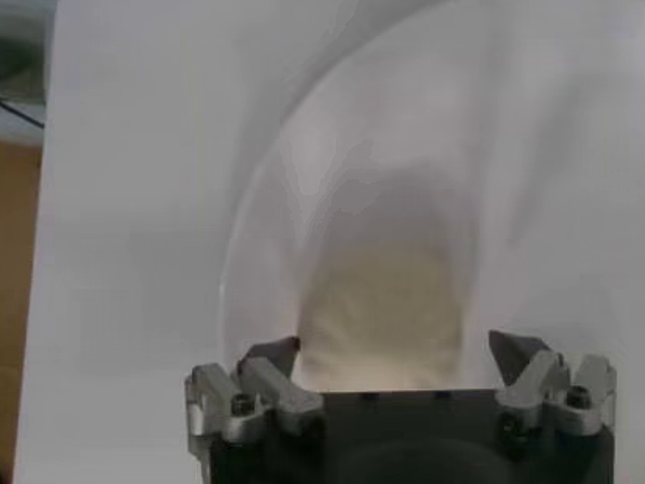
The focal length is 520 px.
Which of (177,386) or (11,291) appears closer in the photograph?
(177,386)

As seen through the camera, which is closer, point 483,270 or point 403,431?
point 403,431

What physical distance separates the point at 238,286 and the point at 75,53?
145 millimetres

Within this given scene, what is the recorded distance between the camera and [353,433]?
149mm

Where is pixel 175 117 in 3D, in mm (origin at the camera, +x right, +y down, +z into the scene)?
(-73, -63, 270)

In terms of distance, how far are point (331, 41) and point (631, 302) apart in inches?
8.11

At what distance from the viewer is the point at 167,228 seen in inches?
10.69

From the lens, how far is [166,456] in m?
0.275

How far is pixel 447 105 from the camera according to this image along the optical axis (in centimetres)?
24.7

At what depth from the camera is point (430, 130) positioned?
250mm

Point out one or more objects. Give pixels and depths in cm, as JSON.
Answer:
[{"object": "bun", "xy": [383, 314], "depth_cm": 27.0}]

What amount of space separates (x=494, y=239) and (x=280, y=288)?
11.0cm

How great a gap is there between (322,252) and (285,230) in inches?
0.85

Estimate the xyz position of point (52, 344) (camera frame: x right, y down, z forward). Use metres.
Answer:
(-0.136, 0.052, 0.277)

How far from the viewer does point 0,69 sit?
3.019 ft

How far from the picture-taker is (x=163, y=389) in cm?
27.4

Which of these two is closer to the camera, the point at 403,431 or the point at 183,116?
the point at 403,431

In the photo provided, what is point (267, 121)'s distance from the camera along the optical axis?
0.266 m
